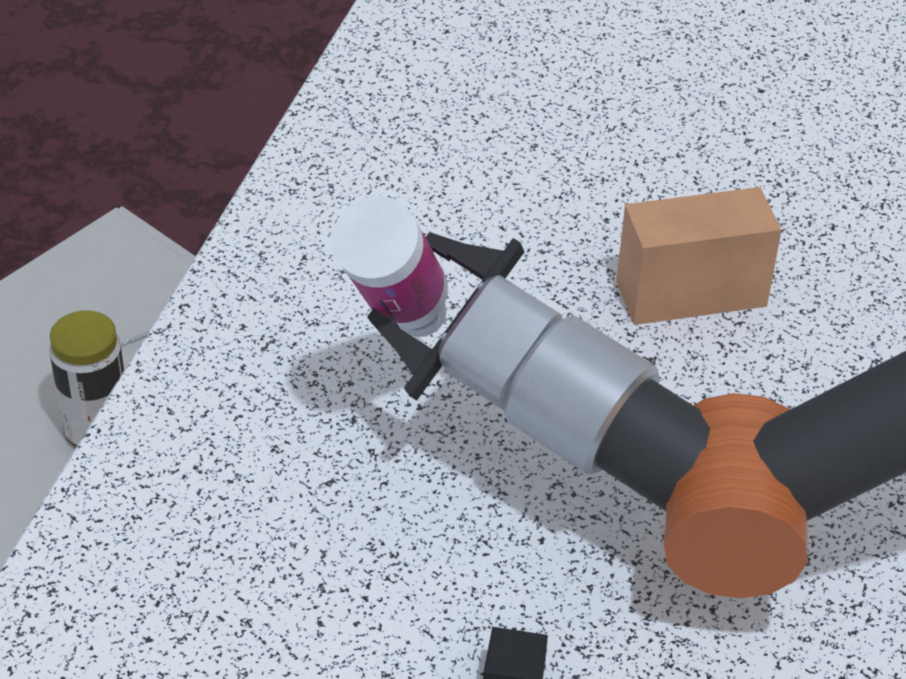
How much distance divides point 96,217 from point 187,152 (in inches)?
7.07

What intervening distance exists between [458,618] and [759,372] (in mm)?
261

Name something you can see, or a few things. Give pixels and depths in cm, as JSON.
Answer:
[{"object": "block", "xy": [697, 255], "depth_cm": 117.8}]

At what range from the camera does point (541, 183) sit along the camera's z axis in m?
1.303

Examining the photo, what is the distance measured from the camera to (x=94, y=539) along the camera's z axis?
1082 mm

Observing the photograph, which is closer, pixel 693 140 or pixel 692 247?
pixel 692 247

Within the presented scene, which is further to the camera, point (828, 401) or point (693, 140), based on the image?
point (693, 140)

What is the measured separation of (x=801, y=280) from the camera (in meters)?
1.242

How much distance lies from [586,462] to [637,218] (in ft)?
0.709

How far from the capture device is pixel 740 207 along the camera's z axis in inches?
46.93

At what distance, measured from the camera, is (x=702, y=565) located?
39.26 inches

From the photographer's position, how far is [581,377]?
1.013 metres

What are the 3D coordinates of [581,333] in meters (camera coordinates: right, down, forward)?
(0.068, -0.003, 1.030)

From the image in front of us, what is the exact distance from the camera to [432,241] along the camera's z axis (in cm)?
108.2

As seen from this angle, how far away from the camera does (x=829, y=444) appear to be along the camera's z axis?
97.4 centimetres

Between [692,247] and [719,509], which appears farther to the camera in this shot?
[692,247]

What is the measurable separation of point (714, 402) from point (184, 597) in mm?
302

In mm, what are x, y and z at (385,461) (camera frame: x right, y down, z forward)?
(-39, 71, 1127)
